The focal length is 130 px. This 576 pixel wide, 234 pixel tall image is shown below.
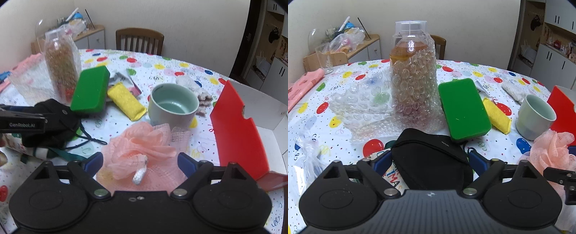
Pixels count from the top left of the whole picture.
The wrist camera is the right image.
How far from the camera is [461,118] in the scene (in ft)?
0.70

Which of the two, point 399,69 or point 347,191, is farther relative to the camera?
point 399,69

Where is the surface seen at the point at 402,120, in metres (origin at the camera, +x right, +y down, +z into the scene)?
(-0.049, 0.001, 0.229)

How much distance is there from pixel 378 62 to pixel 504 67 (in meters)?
1.25

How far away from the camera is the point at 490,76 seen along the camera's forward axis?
460 millimetres

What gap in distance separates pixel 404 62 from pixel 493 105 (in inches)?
7.55

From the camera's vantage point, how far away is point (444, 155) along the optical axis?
16.7 centimetres

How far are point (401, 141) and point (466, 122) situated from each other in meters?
0.11

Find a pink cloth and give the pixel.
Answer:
(304, 84)

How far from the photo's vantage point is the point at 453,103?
0.734 feet

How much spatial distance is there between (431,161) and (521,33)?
3.30 metres

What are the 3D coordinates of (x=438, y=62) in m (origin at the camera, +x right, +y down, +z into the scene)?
(0.035, -0.239, 0.520)

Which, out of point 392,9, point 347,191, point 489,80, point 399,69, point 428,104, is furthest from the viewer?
point 392,9

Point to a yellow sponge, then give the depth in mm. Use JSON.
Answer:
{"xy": [496, 113], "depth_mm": 250}

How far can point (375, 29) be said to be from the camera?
896mm

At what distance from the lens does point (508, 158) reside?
0.21 metres

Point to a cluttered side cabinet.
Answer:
(341, 50)

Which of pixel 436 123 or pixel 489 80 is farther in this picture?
pixel 489 80

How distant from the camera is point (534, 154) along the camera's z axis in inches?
6.16

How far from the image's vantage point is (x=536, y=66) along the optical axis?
5.887ft

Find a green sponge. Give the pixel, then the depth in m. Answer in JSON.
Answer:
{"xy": [463, 107], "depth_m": 0.219}

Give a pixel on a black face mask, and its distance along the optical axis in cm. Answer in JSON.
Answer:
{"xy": [432, 158], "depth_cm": 15.6}
